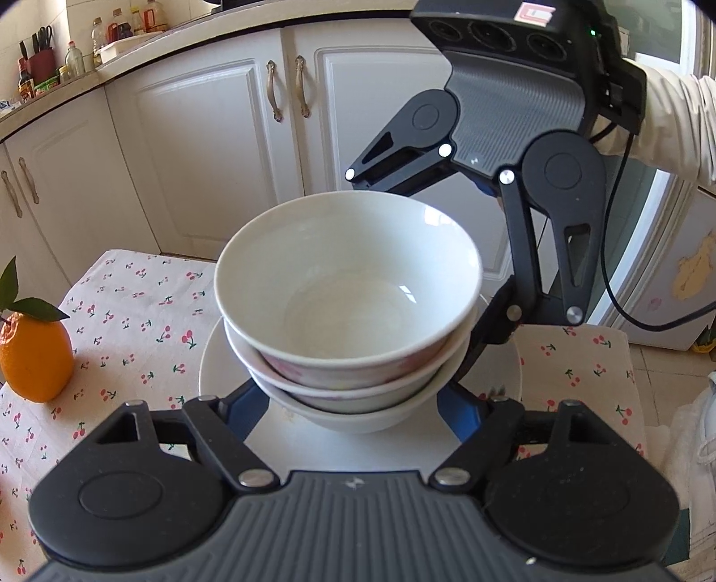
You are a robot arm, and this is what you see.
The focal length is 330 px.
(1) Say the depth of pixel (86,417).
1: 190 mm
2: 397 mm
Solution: 1
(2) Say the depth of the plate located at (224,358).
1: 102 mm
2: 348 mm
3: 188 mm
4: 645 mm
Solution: 3
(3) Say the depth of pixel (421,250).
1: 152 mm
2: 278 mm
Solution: 1
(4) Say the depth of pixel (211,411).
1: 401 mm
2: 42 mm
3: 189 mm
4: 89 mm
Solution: 4
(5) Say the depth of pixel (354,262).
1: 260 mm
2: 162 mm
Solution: 2
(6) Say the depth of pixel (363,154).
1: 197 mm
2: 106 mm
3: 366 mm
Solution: 1
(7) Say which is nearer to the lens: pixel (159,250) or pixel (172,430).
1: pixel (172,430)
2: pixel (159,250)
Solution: 1
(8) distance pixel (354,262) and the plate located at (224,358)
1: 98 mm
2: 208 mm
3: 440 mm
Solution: 1
